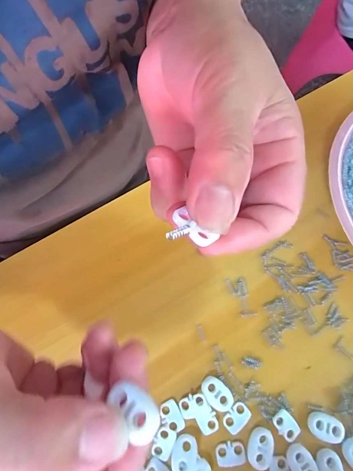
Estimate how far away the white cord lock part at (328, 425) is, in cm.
20.0
